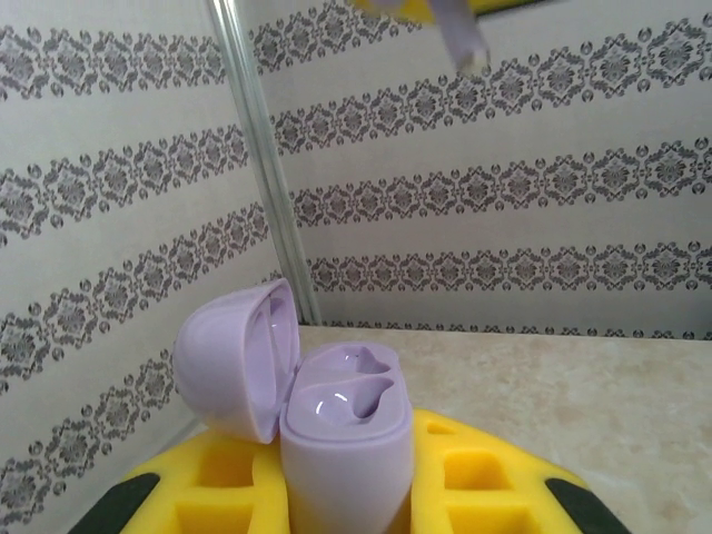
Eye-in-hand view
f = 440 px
* **closer one (pixel (138, 244), pixel (436, 154)):** pixel (138, 244)
* **3D dist pixel (176, 277) to pixel (125, 175) (mm):** 153
* **pixel (596, 60) depth from viewpoint (mm):** 528
* **pixel (125, 175) distance to camera (mm):** 555
* **measured depth of pixel (438, 480) (mm):** 62
